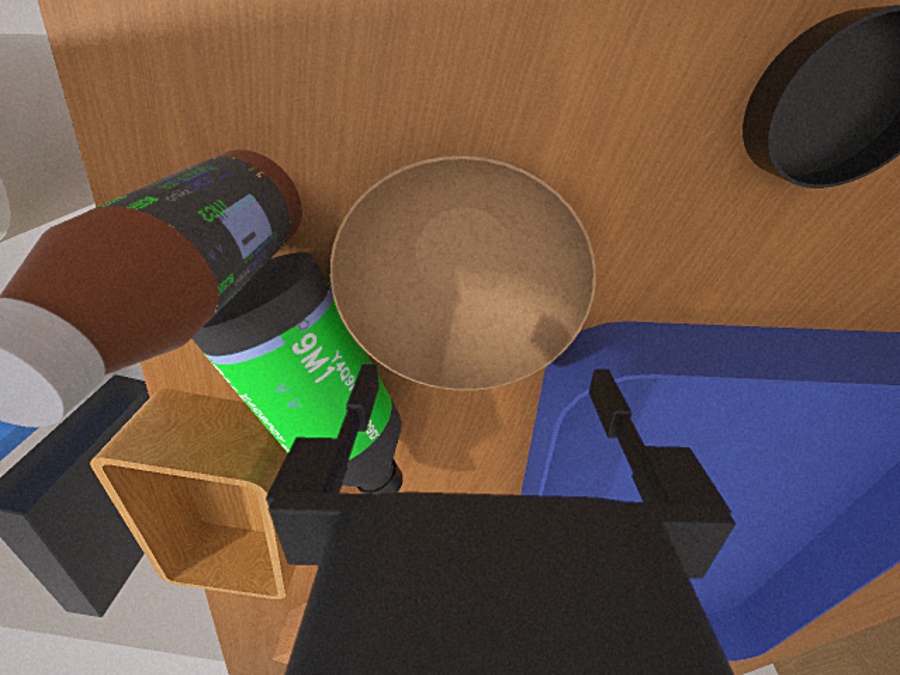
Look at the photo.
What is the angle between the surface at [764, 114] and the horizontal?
90 deg
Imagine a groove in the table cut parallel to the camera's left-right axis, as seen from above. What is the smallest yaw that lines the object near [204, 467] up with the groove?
80 deg
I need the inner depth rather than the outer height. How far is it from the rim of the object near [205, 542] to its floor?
5.2 cm
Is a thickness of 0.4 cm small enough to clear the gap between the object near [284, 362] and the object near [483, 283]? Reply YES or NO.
YES
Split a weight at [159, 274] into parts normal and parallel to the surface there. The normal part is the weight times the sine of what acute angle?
21 deg
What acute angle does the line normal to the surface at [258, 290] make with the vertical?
90 deg
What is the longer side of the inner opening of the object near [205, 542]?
17.2 cm
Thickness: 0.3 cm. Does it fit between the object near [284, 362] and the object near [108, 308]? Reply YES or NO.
YES
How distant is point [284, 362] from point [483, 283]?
10.6 cm
